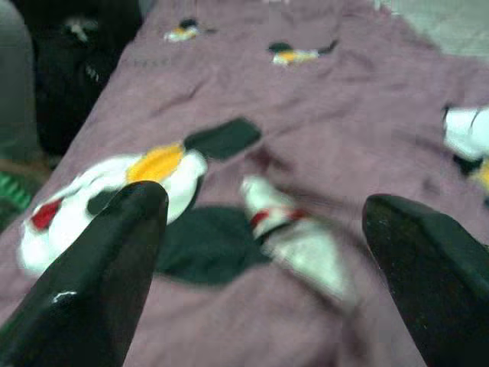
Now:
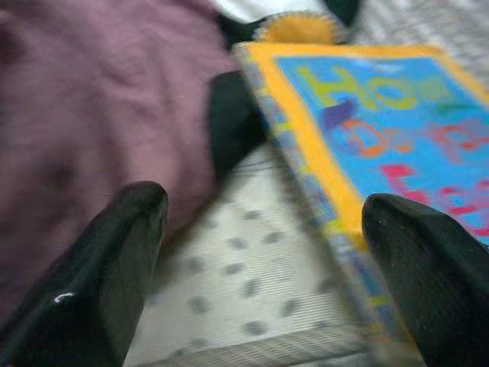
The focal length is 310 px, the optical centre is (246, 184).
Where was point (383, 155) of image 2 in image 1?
out of view
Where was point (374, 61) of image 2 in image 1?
out of view
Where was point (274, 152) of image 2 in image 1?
out of view
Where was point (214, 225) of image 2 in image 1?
out of view
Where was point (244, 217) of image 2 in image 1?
out of view
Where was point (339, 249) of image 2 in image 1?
out of view
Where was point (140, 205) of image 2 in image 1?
on the gripper
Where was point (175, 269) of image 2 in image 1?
out of view
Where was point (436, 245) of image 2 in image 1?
on the gripper
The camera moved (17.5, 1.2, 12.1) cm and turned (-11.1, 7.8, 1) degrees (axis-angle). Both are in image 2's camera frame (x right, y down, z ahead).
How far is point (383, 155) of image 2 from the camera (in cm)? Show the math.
Match in image 1: out of view, so can't triangulate
Estimated depth ≈ 14.9 cm
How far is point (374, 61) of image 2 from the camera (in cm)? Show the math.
Match in image 1: out of view, so can't triangulate
Estimated depth ≈ 21.0 cm
